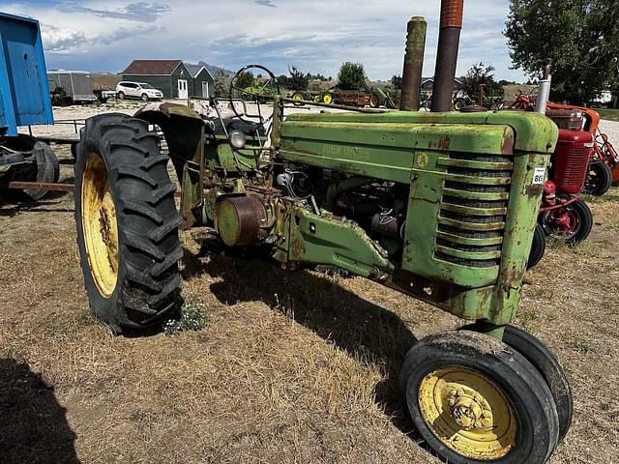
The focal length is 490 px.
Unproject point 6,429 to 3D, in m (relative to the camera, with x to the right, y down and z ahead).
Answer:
(-1.51, 0.98, 2.41)

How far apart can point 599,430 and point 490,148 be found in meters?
1.71

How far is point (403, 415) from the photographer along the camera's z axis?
2.58 m

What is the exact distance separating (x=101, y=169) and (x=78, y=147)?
222 millimetres

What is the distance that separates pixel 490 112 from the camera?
2.25 m

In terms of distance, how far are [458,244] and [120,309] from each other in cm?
209

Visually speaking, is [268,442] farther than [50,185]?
No

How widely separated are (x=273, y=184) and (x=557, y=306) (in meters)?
2.65

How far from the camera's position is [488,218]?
7.15 feet

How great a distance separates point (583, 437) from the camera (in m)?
2.55

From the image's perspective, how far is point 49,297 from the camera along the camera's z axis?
12.9 ft

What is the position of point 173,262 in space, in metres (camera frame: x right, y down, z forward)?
(-0.83, 0.19, 2.96)

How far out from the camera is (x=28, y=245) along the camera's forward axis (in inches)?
207

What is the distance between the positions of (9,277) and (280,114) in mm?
2851

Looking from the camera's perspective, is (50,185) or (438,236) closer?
(438,236)

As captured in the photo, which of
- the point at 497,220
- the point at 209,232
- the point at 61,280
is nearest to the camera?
the point at 497,220

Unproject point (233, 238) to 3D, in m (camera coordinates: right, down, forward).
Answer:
(-0.52, 0.04, 3.30)

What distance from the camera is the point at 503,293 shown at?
2256mm

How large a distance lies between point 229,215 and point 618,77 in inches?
1180

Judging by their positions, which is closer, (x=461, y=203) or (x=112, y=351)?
(x=461, y=203)

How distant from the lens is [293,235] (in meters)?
3.19

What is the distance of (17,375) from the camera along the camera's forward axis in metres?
2.86

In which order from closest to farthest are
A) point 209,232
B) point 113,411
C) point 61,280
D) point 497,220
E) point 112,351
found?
point 497,220, point 113,411, point 112,351, point 61,280, point 209,232
